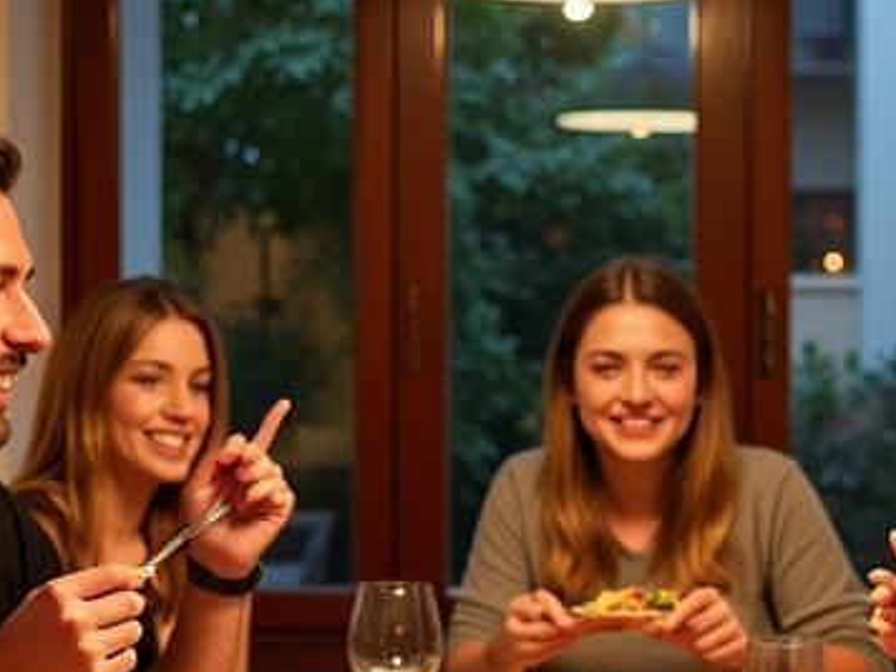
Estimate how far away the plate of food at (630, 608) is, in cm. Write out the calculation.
Edges: (569, 611), (679, 611)
Actual size ≈ 14.9 cm
Size in the image = 679 − 569 = 110 px
Focal length ≈ 2650 px
Distance from the camera = focal length × actual size ÷ size in the image = 2650 × 14.9 ÷ 110 = 359.0 cm
